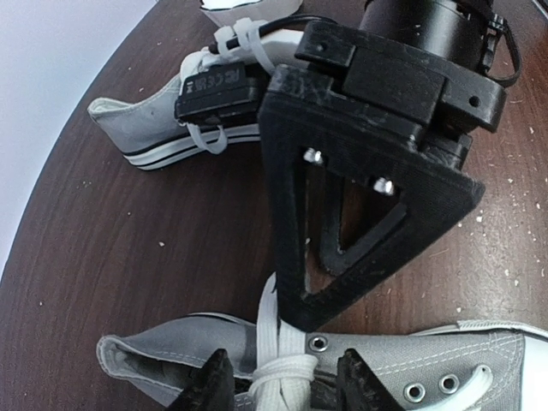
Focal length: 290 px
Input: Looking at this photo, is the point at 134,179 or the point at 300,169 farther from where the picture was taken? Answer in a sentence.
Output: Comparing the point at 300,169 and the point at 134,179, the more distant object is the point at 134,179.
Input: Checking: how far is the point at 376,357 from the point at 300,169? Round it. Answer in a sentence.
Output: The distance from the point at 376,357 to the point at 300,169 is 9 centimetres.
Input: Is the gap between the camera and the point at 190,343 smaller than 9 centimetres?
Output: Nope
